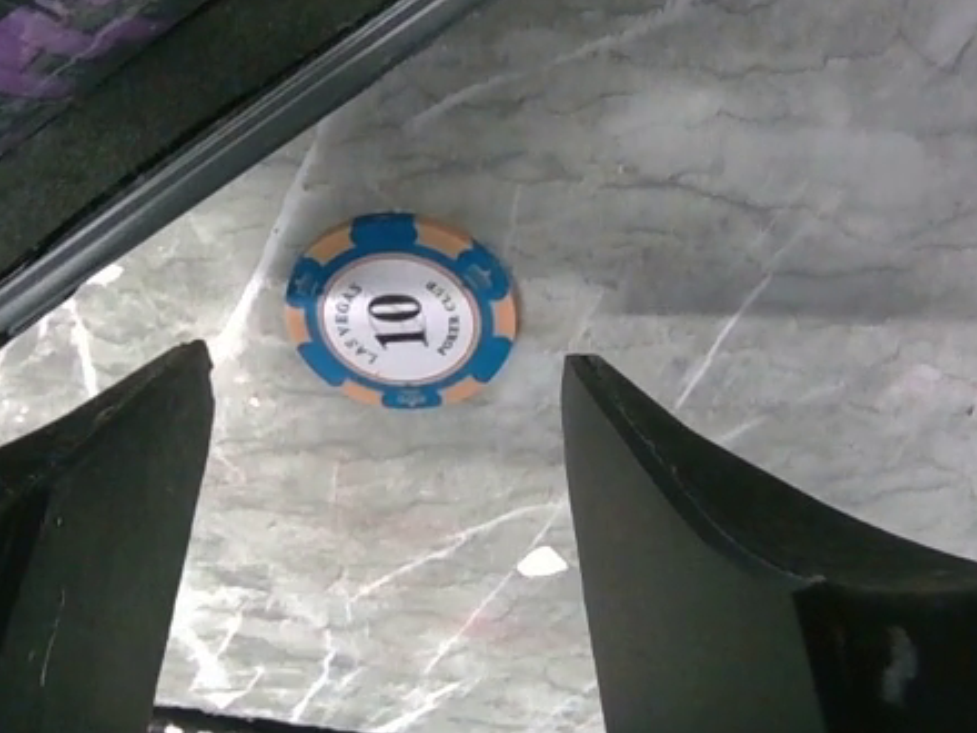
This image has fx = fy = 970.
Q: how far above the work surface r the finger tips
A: around 0.020 m
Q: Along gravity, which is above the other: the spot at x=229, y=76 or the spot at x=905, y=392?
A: the spot at x=229, y=76
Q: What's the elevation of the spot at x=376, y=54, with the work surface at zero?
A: around 0.053 m
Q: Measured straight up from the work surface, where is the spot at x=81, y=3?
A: around 0.064 m
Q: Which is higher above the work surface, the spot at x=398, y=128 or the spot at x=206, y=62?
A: the spot at x=206, y=62
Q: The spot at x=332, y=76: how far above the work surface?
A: around 0.053 m
